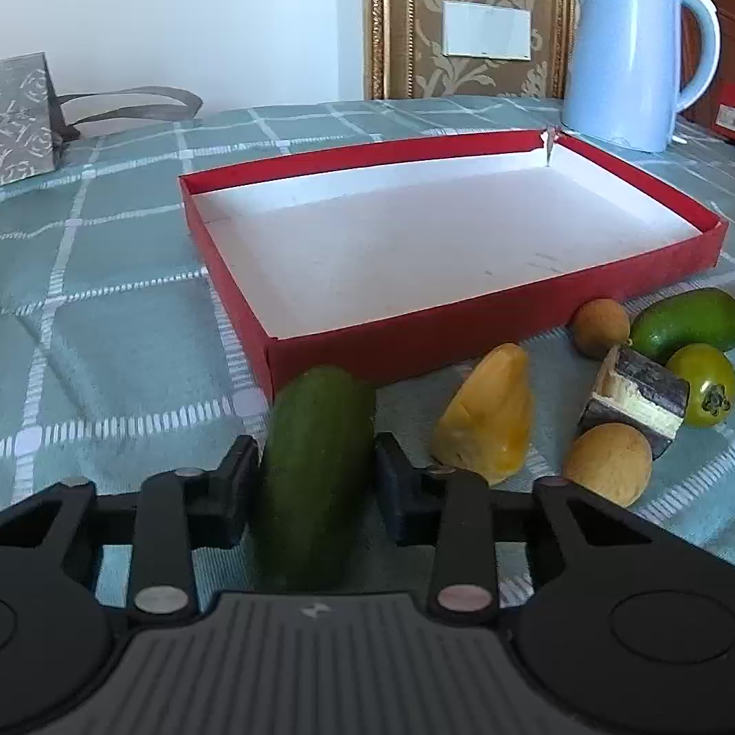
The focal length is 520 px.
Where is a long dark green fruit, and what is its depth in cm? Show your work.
Position in the image: (317, 472)
Edges: (261, 473), (366, 489)
Apparent span = √((366 - 261)² + (489 - 473)²) = 106 px
True span ≈ 2.8 cm
Distance from the camera = focal length · true span / apparent span = 520 · 2.8 / 106 = 13.7 cm
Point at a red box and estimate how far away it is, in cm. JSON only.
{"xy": [458, 341], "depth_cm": 20.0}
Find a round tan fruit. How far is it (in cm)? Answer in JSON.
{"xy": [609, 461], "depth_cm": 13.9}
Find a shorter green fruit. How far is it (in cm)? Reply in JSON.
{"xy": [689, 326], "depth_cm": 19.2}
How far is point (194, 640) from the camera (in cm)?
5.2
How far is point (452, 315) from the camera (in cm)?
18.8
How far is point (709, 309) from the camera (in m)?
0.19
